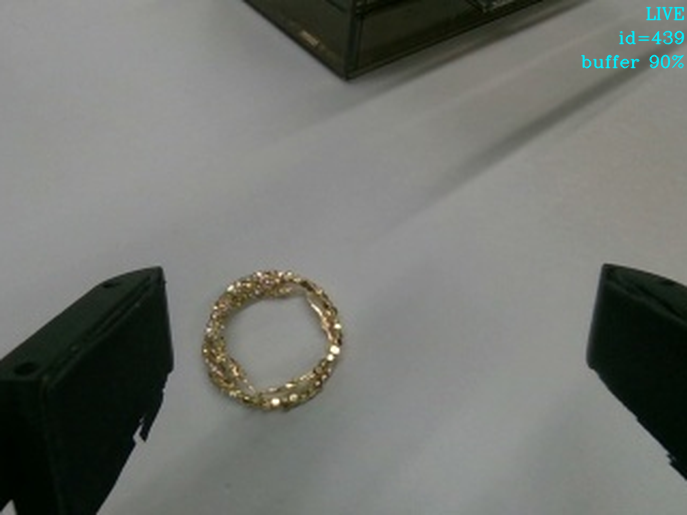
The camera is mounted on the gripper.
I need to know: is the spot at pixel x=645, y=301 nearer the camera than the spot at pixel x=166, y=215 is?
yes
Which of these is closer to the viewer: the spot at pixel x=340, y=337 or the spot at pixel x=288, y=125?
the spot at pixel x=340, y=337
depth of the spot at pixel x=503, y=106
9.9 inches
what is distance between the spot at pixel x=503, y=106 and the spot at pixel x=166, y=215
7.1 inches
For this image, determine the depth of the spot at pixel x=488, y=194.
8.3 inches
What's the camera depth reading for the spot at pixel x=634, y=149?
9.5 inches
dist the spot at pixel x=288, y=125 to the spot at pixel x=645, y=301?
7.0 inches
